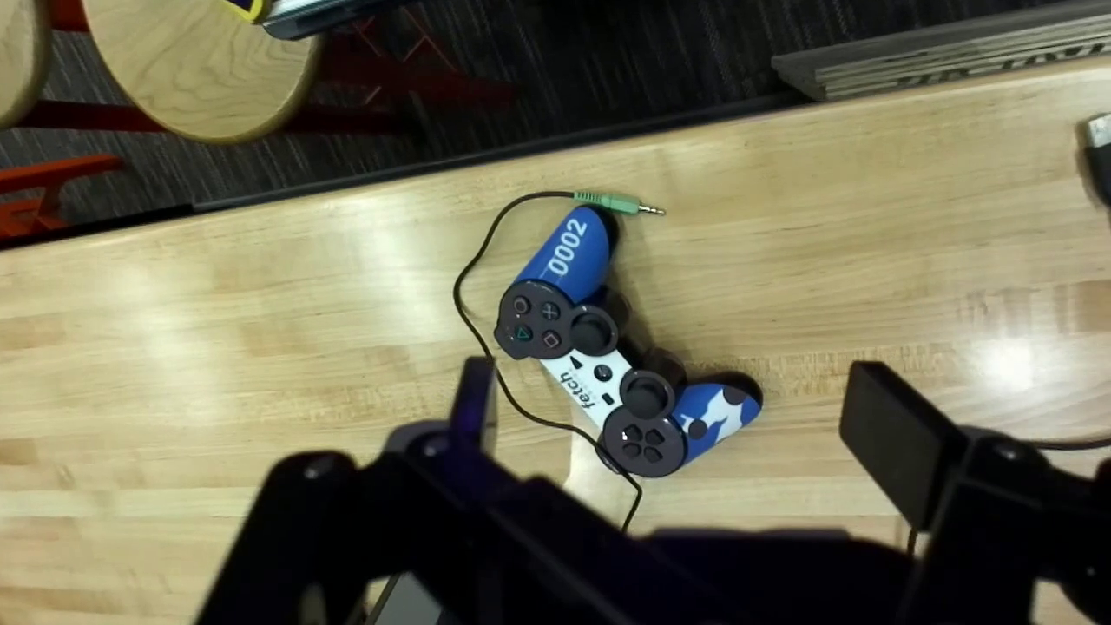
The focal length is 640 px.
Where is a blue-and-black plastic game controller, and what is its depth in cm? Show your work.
Position in the image: (661, 415)
Edges: (535, 255), (703, 453)
Size in the image = √((703 - 535)² + (453 - 255)²) = 260 px
Real size ≈ 13.9 cm
Depth = focal length · real size / size in the image = 640 · 13.9 / 260 = 34.2 cm
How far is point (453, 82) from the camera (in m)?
1.048
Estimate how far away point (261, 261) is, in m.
0.434
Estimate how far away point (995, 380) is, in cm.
33.6
